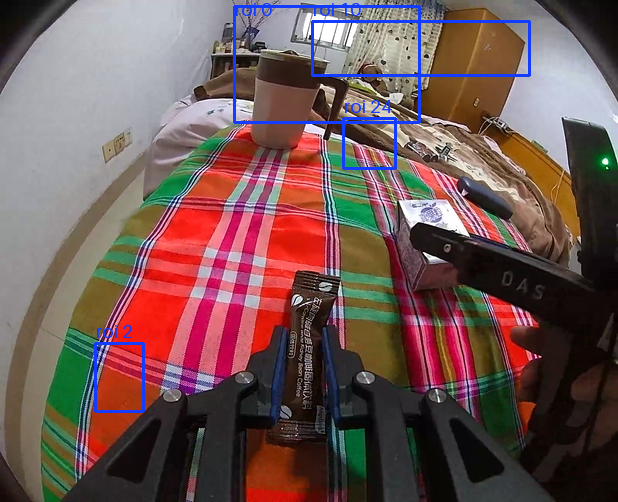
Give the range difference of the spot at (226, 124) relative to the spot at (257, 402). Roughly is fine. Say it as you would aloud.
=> Thirteen inches
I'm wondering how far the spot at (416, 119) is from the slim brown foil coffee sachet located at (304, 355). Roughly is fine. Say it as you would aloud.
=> Seventy-five inches
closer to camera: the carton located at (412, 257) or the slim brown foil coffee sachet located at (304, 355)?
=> The slim brown foil coffee sachet
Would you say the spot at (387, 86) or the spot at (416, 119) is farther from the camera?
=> The spot at (387, 86)
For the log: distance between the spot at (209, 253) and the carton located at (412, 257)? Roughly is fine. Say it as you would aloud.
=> Six inches
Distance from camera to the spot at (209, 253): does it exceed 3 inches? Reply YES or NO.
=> YES
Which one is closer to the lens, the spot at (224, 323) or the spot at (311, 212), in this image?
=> The spot at (224, 323)
